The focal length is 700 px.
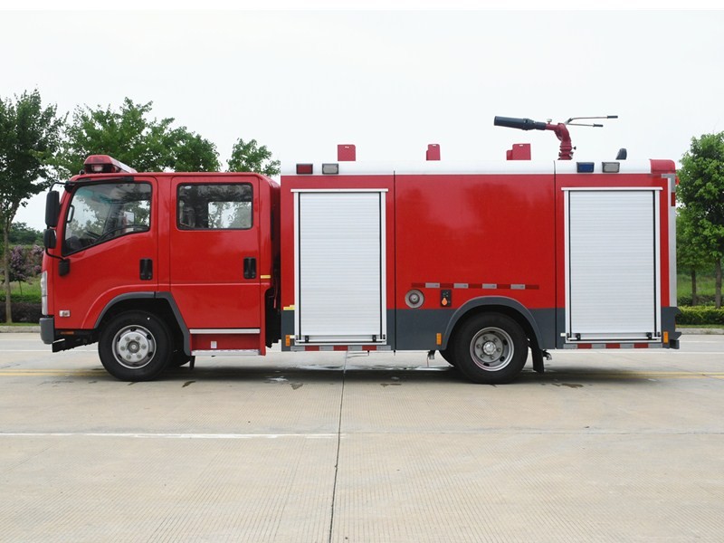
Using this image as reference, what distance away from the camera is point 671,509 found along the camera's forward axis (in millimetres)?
4543

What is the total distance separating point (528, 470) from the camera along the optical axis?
5.45m

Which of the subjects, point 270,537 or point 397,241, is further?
point 397,241

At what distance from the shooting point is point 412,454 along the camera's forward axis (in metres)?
5.92

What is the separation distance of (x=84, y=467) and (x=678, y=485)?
4.50 m

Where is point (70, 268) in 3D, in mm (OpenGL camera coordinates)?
(-4065, 44, -9727)

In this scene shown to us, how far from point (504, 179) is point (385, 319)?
2533 mm

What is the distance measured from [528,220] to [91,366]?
752 centimetres

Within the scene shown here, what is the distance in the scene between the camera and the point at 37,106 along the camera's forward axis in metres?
23.1

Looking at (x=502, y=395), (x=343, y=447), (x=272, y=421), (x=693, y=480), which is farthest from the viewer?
(x=502, y=395)

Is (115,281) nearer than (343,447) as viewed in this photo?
No

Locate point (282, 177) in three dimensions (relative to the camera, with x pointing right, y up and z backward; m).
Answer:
(-1.09, 1.29, -9.59)

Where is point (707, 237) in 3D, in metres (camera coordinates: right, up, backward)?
(11.57, 1.14, -23.39)

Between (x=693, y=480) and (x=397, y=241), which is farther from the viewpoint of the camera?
(x=397, y=241)

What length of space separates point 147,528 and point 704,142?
24.5 m

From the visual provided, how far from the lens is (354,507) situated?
4613 millimetres

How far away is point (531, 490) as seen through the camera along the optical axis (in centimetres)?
493

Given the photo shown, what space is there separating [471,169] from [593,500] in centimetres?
571

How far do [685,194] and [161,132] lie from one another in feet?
58.5

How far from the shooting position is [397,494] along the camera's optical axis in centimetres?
487

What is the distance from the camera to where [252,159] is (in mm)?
23266

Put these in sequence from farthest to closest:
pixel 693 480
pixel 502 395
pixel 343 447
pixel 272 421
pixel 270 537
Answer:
1. pixel 502 395
2. pixel 272 421
3. pixel 343 447
4. pixel 693 480
5. pixel 270 537

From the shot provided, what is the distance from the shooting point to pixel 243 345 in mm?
9773
